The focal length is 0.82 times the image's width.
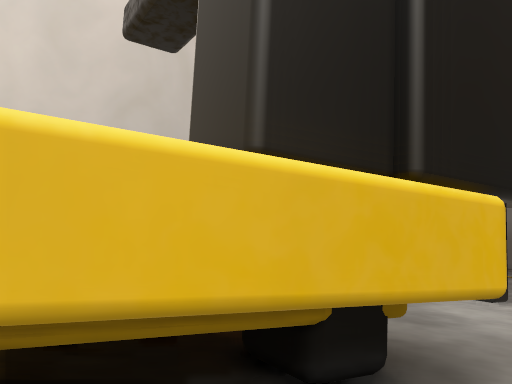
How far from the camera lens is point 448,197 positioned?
11.26 inches

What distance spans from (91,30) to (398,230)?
212.7 centimetres

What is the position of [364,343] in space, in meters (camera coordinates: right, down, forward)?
(0.092, 0.128, 0.358)

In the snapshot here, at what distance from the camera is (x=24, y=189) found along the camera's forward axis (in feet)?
0.495

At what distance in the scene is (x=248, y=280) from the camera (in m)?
0.198

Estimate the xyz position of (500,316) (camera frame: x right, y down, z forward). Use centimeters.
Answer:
(44.7, 22.8, 77.1)

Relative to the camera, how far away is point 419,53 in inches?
11.78

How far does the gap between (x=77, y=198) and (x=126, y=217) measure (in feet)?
0.065

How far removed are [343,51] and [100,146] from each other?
185 millimetres

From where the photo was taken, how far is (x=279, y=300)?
20.7 cm

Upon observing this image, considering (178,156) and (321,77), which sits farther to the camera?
(321,77)

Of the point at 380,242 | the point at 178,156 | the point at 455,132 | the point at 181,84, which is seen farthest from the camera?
the point at 181,84

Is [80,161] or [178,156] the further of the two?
[178,156]

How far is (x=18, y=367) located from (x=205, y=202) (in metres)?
0.280

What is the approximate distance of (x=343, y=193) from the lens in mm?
234

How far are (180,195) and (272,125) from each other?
88 millimetres

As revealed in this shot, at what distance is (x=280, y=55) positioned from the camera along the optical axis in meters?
0.255

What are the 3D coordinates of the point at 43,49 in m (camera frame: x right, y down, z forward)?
(-0.959, -0.643, 1.904)

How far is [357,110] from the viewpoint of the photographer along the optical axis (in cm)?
28.7

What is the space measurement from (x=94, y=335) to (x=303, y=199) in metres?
0.145

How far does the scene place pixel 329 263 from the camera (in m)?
0.225

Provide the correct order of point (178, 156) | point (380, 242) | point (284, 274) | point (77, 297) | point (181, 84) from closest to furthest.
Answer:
point (77, 297)
point (178, 156)
point (284, 274)
point (380, 242)
point (181, 84)

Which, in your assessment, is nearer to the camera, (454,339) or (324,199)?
(324,199)
